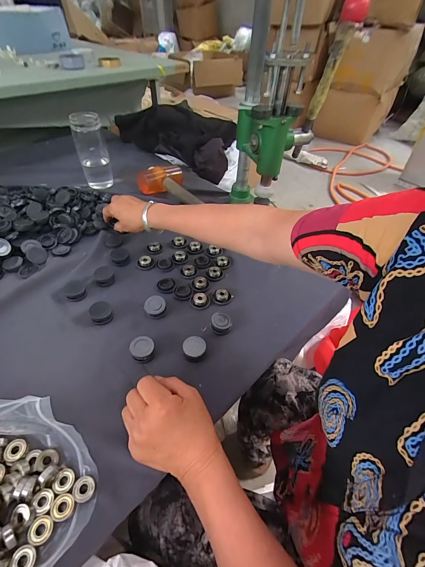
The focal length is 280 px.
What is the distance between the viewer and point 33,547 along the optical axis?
256mm

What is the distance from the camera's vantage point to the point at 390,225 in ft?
0.767

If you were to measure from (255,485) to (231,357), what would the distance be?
49.9 cm

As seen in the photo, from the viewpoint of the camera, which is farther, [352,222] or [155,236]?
[155,236]

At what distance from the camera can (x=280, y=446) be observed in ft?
1.516

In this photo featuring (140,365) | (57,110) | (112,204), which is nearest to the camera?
(140,365)

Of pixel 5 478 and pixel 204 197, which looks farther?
pixel 204 197

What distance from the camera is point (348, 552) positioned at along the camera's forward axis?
22.7 cm

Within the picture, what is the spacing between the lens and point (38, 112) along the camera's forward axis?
911 millimetres

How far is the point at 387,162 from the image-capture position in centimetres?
225.7

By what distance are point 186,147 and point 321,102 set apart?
0.402 meters

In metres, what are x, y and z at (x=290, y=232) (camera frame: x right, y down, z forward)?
(0.094, -0.061, 0.335)

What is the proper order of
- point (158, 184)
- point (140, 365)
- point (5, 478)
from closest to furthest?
point (5, 478)
point (140, 365)
point (158, 184)

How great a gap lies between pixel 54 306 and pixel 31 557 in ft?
0.988

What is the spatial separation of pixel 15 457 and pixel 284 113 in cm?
60.4

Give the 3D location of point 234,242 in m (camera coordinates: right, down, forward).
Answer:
(0.034, -0.063, 0.426)

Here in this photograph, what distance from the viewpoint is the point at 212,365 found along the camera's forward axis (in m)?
0.389

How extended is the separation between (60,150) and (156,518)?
1037mm

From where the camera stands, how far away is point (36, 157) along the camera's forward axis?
0.918m

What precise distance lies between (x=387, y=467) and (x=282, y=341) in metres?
0.219

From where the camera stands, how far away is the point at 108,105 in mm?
1011

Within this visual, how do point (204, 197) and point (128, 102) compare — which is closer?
point (204, 197)

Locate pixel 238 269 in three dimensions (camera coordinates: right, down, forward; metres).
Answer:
(0.050, -0.026, 0.526)
